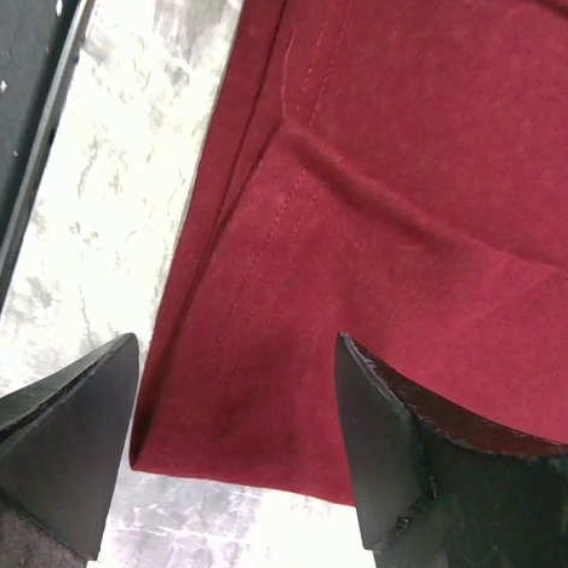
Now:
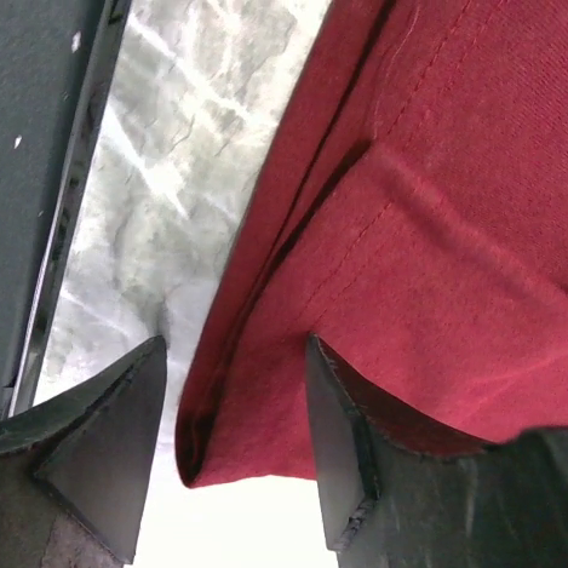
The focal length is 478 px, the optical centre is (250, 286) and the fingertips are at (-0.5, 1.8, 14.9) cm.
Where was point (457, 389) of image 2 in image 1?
[392, 348]
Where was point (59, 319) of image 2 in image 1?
[20, 266]
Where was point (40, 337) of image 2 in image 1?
[0, 292]
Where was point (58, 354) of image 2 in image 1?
[16, 309]
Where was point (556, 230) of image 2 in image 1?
[441, 167]
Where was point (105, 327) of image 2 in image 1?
[65, 278]
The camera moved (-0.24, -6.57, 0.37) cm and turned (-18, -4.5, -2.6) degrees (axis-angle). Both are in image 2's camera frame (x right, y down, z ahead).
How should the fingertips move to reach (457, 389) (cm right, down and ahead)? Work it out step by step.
In image 1: (392, 348)
Lens distortion: small
Without the rotation = (392, 348) rotated by (18, 4.5, 2.6) degrees = (436, 204)
Parallax in y = 204 - 389 = -185 px
Pixels from centre = 204 - 286 = -82 px
Depth = (focal length * move down - pixels from centre * move ahead) / parallax = (478 * (-6.57) - (-82) * 0.37) / (-185) = (-3140.46 - (-30.34)) / (-185) = -3110.12 / (-185) = 16.8 cm
Right of the camera = (x - centre x) * depth / focal length = (457 - 250) * 16.8 / 478 = 7.3 cm
Down from the camera = (y - centre y) * depth / focal length = (389 - 286) * 16.8 / 478 = 3.6 cm
Offset = (right, down, depth) - fingertips = (7.3, 3.6, 16.8) - (-0.5, 1.8, 14.9) = (7.8, 1.8, 1.9) cm
If I closed now, would that point be between the fingertips? no
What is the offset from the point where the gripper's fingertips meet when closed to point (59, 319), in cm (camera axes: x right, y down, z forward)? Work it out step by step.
In image 1: (20, 266)
Lens distortion: small
Without the rotation = (20, 266) rotated by (18, 4.5, 2.6) degrees = (56, 102)
Parallax in y = 102 - 319 = -217 px
Pixels from centre = 102 - 286 = -184 px
Depth = (focal length * move down - pixels from centre * move ahead) / parallax = (478 * (-6.57) - (-184) * 0.37) / (-217) = (-3140.46 - (-68.08)) / (-217) = -3072.38 / (-217) = 14.2 cm
Right of the camera = (x - centre x) * depth / focal length = (59 - 250) * 14.2 / 478 = -5.7 cm
Down from the camera = (y - centre y) * depth / focal length = (319 - 286) * 14.2 / 478 = 1.0 cm
Offset = (right, down, depth) - fingertips = (-5.7, 1.0, 14.2) - (-0.5, 1.8, 14.9) = (-5.2, -0.8, -0.7) cm
If I closed now, would that point be between the fingertips? no
